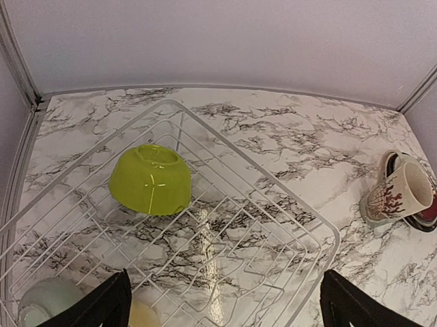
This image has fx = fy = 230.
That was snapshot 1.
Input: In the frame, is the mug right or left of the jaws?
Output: right
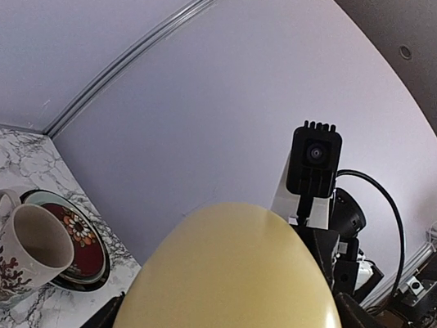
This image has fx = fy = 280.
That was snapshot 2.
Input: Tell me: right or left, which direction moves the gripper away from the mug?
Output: right
